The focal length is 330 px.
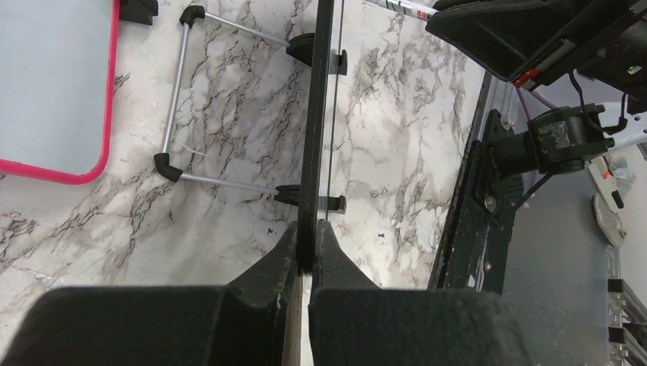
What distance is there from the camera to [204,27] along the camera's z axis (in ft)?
0.981

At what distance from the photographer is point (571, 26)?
0.708ft

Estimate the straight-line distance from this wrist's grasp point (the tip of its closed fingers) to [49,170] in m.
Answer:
0.148

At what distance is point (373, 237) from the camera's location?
363 mm

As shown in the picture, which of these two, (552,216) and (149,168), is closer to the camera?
(149,168)

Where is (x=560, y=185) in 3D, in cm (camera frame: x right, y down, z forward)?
(48.7, -0.1, 68.2)

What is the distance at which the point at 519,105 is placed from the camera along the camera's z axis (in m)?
0.642

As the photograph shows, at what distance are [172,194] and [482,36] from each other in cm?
26.8

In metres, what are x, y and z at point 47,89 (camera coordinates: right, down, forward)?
(-0.152, -0.053, 0.179)

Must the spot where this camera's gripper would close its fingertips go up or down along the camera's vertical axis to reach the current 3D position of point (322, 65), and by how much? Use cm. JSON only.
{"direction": "up", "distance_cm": 5.9}

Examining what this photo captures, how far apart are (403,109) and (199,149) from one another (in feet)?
0.904

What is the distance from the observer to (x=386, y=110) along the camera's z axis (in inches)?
16.54

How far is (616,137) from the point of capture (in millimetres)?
407

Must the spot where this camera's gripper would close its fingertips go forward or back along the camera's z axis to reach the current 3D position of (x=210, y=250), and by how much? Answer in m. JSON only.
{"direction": "forward", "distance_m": 0.113}

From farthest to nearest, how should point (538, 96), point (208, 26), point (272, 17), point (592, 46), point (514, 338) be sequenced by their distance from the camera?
point (538, 96) → point (272, 17) → point (208, 26) → point (592, 46) → point (514, 338)

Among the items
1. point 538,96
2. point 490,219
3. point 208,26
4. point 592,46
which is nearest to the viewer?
point 592,46

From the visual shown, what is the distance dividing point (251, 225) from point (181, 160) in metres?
0.078

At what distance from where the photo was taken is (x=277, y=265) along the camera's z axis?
0.092 meters

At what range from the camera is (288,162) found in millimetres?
321

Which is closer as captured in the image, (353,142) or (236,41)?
(236,41)

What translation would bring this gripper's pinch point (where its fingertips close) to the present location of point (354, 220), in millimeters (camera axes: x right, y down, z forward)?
(37, 18, 204)

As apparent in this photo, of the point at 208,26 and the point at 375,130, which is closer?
the point at 208,26

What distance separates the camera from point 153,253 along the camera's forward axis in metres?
0.239

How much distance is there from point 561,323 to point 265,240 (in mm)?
565

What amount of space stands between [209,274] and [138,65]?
0.175 metres

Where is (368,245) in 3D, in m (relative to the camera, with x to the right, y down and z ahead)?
(0.045, 0.064, 0.357)

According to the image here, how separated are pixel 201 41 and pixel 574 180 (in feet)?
2.670
